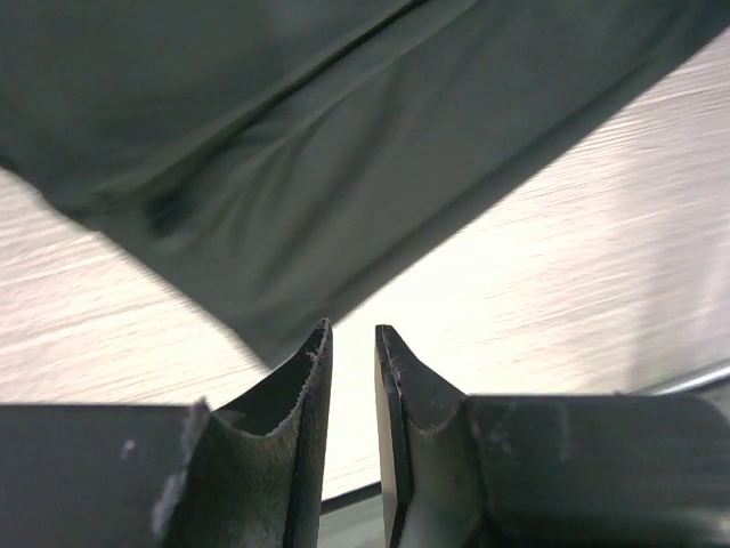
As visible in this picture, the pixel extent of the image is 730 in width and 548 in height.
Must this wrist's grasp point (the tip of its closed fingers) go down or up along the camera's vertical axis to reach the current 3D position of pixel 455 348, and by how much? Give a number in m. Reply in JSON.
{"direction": "down", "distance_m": 0.036}

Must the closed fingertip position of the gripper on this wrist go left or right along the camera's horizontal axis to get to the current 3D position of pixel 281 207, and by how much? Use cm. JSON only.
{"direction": "left", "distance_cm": 4.3}

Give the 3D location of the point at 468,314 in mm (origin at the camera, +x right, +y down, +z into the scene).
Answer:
(74, 27, 324)

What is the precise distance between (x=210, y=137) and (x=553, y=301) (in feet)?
0.88

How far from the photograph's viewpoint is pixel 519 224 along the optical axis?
0.30 m

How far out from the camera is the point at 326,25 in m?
0.21

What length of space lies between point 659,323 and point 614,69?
0.820 ft

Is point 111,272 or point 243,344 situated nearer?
point 111,272

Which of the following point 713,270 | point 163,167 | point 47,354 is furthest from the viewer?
point 713,270

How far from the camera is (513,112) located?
0.809 ft

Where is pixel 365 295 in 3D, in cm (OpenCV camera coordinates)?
(0.0, 1.2, 28.7)

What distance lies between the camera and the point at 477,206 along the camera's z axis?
276 mm

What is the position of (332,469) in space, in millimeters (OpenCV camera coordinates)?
(-28, 159, 366)

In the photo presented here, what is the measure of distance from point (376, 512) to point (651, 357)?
29.7cm

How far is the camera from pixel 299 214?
247 mm

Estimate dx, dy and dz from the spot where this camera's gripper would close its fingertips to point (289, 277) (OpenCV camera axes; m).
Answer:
(-0.042, -0.017, 0.116)

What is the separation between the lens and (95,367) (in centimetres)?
25.8

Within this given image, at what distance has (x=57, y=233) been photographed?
0.22 meters

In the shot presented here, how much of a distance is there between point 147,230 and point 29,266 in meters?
0.06

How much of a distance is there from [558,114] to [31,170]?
26.9cm

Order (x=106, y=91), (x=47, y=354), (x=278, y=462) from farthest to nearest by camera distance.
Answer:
(x=47, y=354), (x=106, y=91), (x=278, y=462)

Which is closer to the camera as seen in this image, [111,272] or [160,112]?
[160,112]

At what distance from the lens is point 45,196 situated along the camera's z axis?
20.7 centimetres

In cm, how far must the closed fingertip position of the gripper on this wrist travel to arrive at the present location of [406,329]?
16.8

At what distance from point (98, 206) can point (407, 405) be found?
0.20 meters

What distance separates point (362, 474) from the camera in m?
0.38

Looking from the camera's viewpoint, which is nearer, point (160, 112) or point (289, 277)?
point (160, 112)
